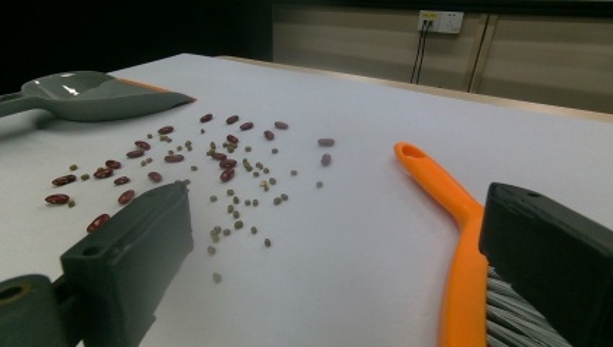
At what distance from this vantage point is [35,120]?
14.40 inches

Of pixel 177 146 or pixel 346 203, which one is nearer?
pixel 346 203

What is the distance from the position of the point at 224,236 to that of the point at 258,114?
202mm

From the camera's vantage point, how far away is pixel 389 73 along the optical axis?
147.3 cm

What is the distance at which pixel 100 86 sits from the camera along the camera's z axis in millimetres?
457

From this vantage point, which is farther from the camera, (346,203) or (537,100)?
(537,100)

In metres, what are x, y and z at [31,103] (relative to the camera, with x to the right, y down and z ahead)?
(-0.289, -0.073, 0.328)

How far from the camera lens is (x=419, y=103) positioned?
392 mm

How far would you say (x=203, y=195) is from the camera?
234 millimetres

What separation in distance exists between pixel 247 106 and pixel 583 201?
13.24 inches

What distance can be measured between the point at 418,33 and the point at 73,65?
1254 mm

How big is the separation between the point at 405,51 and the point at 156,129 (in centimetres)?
131.3

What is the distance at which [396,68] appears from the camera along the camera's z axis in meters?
1.45

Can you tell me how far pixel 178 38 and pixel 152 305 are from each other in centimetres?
121.7

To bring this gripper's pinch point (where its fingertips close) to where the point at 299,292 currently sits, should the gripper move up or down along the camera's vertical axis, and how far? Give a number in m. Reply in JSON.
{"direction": "down", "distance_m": 0.055}

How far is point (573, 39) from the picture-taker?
1.12 m

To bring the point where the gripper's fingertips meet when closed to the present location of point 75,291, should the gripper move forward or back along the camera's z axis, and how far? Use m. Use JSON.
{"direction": "back", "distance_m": 0.054}

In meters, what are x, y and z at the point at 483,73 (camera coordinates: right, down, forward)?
(0.743, -0.417, 1.306)

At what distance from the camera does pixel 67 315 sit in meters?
0.06

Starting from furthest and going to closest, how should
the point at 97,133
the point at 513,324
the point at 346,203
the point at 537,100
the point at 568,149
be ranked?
1. the point at 537,100
2. the point at 97,133
3. the point at 568,149
4. the point at 346,203
5. the point at 513,324

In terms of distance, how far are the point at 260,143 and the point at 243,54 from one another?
1.14 meters

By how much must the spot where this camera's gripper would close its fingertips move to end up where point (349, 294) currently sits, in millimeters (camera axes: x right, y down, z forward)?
(13, 55, 48)

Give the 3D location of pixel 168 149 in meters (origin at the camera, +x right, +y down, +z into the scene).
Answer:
(-0.131, -0.022, 0.300)

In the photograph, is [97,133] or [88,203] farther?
[97,133]

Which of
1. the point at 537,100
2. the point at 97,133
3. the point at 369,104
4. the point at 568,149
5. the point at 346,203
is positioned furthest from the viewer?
the point at 537,100

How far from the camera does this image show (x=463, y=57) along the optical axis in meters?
1.31

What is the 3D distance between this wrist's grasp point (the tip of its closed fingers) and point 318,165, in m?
0.16
